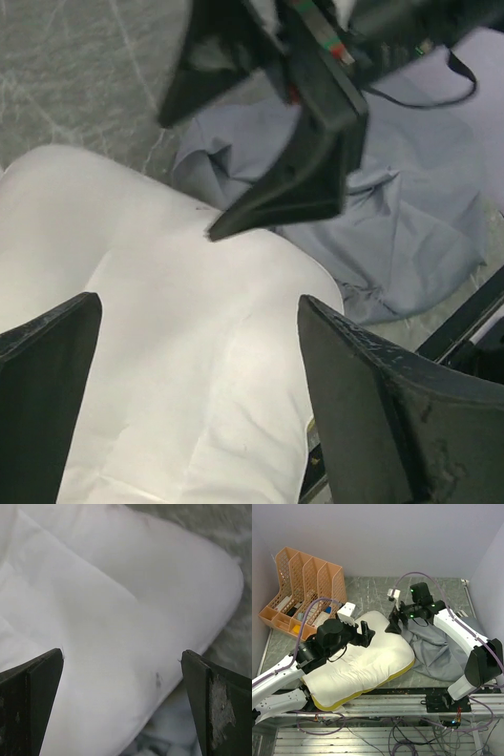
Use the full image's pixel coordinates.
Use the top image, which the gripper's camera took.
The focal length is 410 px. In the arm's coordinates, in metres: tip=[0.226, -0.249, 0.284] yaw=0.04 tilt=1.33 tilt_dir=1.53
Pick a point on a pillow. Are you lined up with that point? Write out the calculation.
Pillow: at (153, 336)
Going straight down, the gripper lands at: (145, 384)
Gap right in the picture ≈ 0.004 m
Gap up in the picture ≈ 0.037 m
Picture right, in the arm's axes = (cos(yaw), sin(yaw)) = (cos(0.04), sin(0.04)) = (0.999, 0.040)
Picture up, in the arm's axes = (-sin(yaw), cos(yaw)) = (-0.040, 0.999)
Move = gap right × picture right + gap up × picture up = 0.004 × (0.999, 0.040) + 0.037 × (-0.040, 0.999) = (0.003, 0.037) m
Target = tip + move = (0.226, -0.249) + (0.003, 0.037) = (0.229, -0.212) m
Length of the move = √(0.003² + 0.037²) = 0.037 m
Lined up (within 0.02 m)? 0.037 ≥ 0.02, so no
